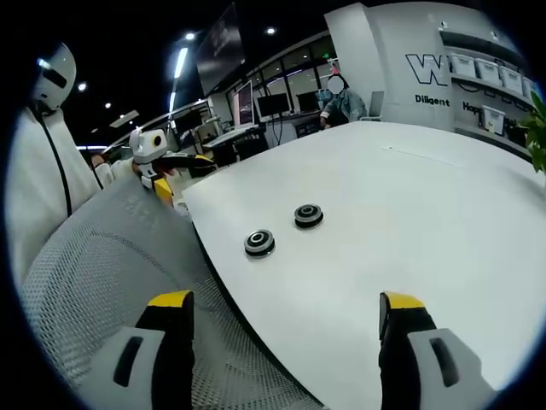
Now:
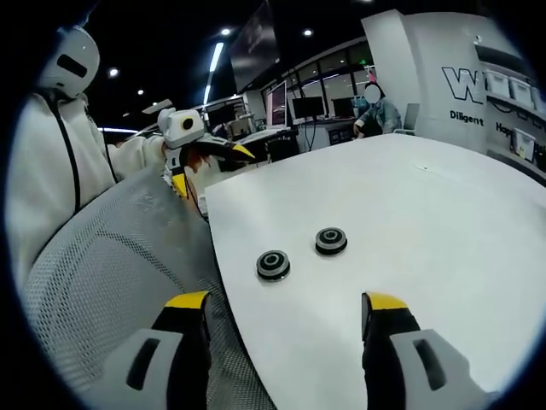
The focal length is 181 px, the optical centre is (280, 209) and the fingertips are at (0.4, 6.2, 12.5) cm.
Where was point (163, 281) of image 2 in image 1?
[158, 272]
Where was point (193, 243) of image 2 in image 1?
[179, 239]
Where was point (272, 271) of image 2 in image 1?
[258, 247]
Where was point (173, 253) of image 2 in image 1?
[163, 248]
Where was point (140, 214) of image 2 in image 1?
[128, 214]
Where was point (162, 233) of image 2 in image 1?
[150, 231]
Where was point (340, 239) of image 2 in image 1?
[316, 212]
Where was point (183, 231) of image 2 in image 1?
[169, 229]
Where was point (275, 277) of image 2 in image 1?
[262, 253]
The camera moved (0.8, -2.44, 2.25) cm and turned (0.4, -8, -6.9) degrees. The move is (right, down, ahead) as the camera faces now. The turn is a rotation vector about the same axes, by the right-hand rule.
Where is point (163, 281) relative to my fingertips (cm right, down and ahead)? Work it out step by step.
Match in image 1: (158, 272)
Lens distortion: too large to triangulate
Depth by eye ≈ 15.9 cm
Right of the camera ≈ -13.0 cm
Down from the camera ≈ 7.9 cm
From the fingertips = (right, down, depth) − fingertips = (-13.0, 7.9, 15.9) − (0.4, 6.2, 12.5) = (-13.4, 1.7, 3.4) cm
Between the fingers? no
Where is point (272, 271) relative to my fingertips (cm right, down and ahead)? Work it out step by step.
Match in image 1: (258, 247)
Lens distortion: too large to triangulate
Depth by eye ≈ 20.8 cm
Right of the camera ≈ -0.9 cm
Down from the camera ≈ 7.3 cm
From the fingertips = (right, down, depth) − fingertips = (-0.9, 7.3, 20.8) − (0.4, 6.2, 12.5) = (-1.3, 1.1, 8.3) cm
Between the fingers? no
